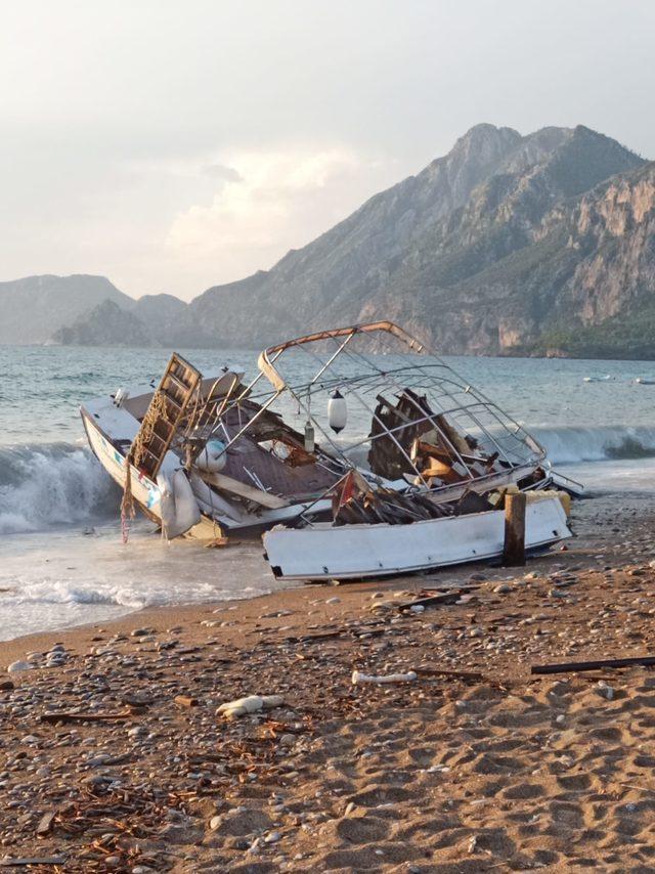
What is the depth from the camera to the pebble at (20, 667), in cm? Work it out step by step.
Edges: (7, 671), (33, 665)
Physical span across the line of sight ≈ 20.6 cm
Span in the image = √((33 - 7)² + (671 - 665)²) = 27 px
Focal length ≈ 1010 px
Distance = focal length · physical span / span in the image = 1010 · 20.6 / 27 = 770.6 cm
